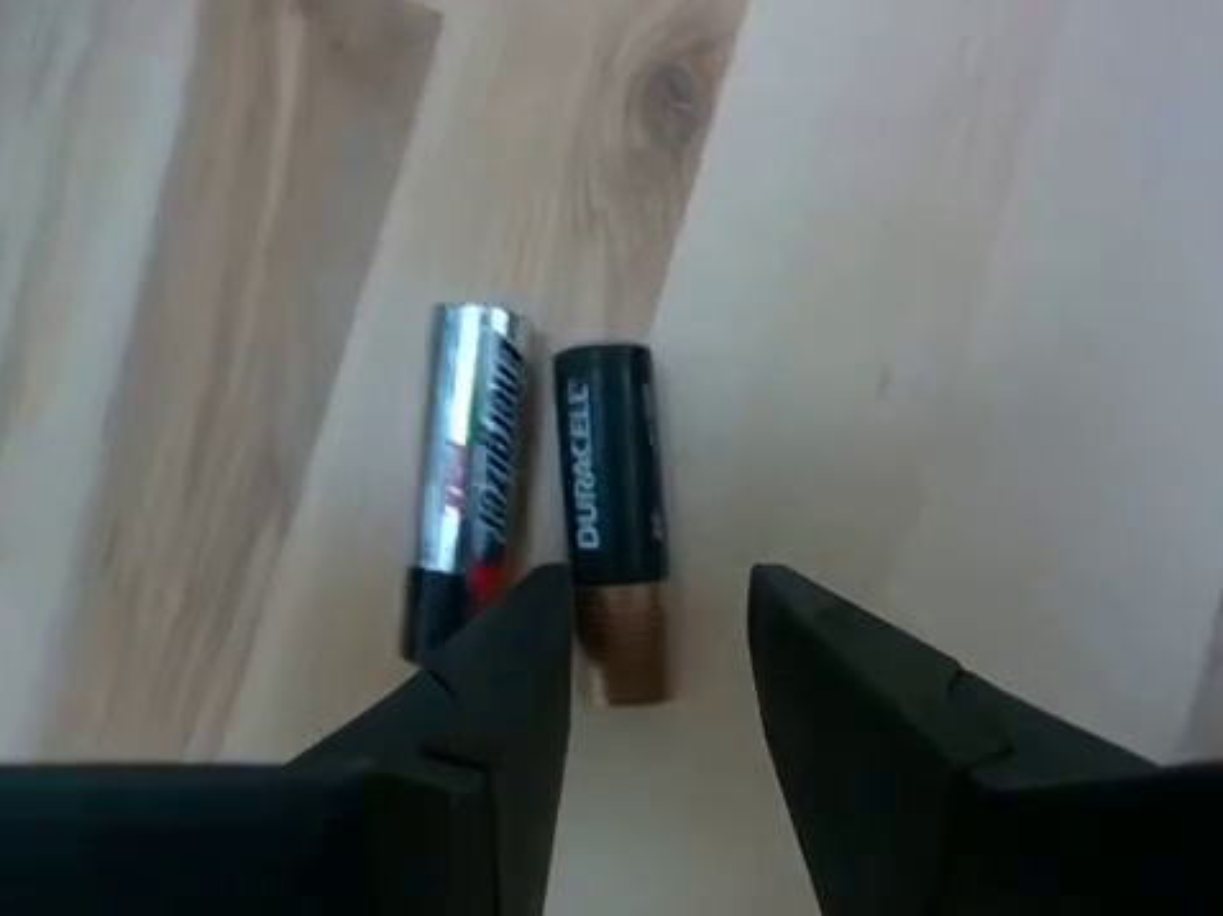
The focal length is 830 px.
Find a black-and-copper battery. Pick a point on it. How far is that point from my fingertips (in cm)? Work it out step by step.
Where the fingertips would meet: at (653, 610), depth ≈ 11.0 cm
Black-and-copper battery: at (605, 369), depth ≈ 11.1 cm
Forward = object depth - fingertip depth = 11.1 - 11.0 = 0.1 cm
Right of the fingertips ≈ -0.6 cm
Down from the fingertips ≈ -3.2 cm
Total distance = √(forward² + right² + down²) = √(0.1² + (-0.6)² + (-3.2)²) = 3.3 cm
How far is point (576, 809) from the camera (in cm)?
12.0
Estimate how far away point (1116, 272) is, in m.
0.116
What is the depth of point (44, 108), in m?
0.124
